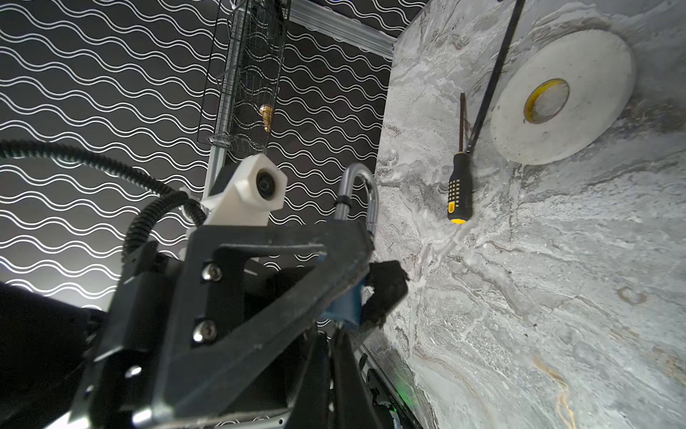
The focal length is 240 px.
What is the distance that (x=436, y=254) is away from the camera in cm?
37.2

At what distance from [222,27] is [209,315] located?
2.263ft

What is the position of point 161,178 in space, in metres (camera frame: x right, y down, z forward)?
(-0.382, -0.063, 0.540)

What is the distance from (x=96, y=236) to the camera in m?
0.506

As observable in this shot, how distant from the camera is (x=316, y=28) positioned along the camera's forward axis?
641 mm

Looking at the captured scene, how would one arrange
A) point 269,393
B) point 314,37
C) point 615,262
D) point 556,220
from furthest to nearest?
point 314,37
point 556,220
point 615,262
point 269,393

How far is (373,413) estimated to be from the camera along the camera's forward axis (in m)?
0.061

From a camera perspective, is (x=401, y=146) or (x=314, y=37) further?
(x=314, y=37)

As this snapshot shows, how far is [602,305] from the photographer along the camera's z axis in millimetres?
192

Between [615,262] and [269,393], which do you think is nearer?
[269,393]

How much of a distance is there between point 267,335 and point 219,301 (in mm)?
29

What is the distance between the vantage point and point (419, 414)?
1.165 feet

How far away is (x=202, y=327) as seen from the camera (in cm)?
8.3

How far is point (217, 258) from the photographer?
99 millimetres

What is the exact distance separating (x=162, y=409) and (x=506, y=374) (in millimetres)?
315

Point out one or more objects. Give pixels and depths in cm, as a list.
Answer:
- black-and-yellow screwdriver [460,193]: 31.7 cm
- white tape roll [560,97]: 24.1 cm

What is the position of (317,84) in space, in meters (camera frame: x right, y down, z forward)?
(-0.036, -0.314, 0.648)

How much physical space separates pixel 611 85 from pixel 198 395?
33.6 cm
